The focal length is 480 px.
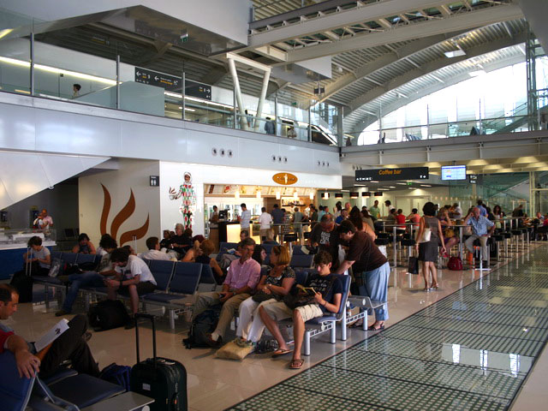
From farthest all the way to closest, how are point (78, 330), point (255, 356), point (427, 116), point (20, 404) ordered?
1. point (427, 116)
2. point (255, 356)
3. point (78, 330)
4. point (20, 404)

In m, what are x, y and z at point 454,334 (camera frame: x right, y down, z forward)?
(2.25, 1.61, 5.95)

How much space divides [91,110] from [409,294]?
8.52 m

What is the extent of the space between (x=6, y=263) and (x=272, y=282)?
8.29 m

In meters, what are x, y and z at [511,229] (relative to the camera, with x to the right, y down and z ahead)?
(7.96, 0.82, 15.93)

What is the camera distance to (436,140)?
18531 millimetres

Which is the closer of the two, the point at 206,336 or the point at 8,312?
the point at 8,312

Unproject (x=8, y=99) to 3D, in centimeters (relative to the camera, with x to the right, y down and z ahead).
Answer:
(-566, -226, 1016)

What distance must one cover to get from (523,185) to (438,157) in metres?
12.8

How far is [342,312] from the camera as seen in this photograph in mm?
5672

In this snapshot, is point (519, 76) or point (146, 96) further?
point (519, 76)

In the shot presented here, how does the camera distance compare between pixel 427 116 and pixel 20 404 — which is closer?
pixel 20 404

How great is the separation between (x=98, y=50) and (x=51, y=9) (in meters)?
6.40

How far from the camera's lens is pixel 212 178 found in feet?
49.5

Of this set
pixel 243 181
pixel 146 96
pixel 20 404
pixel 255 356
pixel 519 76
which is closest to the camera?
pixel 20 404

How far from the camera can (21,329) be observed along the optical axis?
6.78 meters

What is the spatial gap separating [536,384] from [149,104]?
11.6m

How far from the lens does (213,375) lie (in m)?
4.69

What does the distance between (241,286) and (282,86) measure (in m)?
18.6

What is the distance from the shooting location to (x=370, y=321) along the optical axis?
6.76 m

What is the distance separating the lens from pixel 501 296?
326 inches

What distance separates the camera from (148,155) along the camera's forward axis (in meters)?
13.0

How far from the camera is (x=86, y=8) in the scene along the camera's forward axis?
11.9 metres
